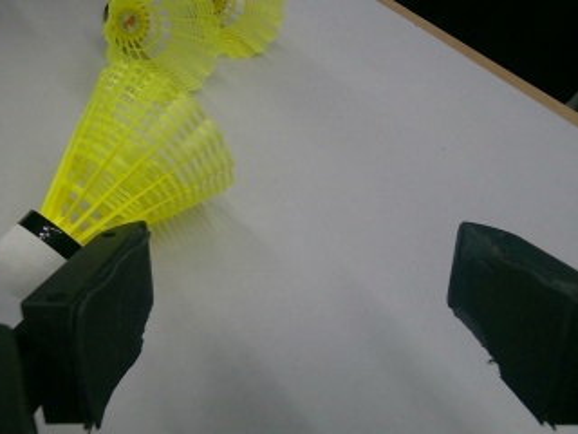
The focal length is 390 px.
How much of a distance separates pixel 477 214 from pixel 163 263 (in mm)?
176

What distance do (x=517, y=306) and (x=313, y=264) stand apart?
102 mm

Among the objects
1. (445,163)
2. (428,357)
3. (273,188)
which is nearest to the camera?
(428,357)

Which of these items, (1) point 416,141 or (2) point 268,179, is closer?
(2) point 268,179

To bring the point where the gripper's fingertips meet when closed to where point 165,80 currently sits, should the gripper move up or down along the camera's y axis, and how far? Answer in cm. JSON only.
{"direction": "up", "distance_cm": 5.2}

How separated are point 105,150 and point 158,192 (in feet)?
0.071

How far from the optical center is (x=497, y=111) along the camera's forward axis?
0.332 meters

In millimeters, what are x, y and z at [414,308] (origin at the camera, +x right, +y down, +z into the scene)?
(54, 39, 173)

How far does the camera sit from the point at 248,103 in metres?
0.239

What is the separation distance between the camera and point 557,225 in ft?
0.804

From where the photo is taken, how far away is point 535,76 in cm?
149.6

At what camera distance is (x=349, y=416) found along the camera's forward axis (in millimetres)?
134

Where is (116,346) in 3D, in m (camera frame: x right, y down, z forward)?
(-0.033, 0.025, 0.073)

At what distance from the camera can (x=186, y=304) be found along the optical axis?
0.471ft

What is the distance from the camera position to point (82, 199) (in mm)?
126

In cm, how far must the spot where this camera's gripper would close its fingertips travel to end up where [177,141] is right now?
5.3

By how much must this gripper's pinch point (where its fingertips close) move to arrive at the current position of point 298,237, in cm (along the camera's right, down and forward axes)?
(0.2, 0.3, 6.8)

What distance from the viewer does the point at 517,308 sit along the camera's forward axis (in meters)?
0.077

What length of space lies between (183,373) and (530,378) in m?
0.098

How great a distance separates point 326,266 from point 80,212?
100 mm

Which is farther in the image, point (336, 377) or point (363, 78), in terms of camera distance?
point (363, 78)

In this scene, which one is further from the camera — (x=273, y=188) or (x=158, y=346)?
(x=273, y=188)

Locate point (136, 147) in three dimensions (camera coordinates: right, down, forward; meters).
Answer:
(-0.050, -0.023, 0.127)

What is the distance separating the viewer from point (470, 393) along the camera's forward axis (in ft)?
0.504

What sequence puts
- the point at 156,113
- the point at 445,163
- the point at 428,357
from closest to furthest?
the point at 156,113, the point at 428,357, the point at 445,163

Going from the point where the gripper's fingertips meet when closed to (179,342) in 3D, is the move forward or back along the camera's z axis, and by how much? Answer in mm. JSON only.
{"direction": "forward", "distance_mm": 21}

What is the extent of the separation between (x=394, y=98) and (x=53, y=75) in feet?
0.744
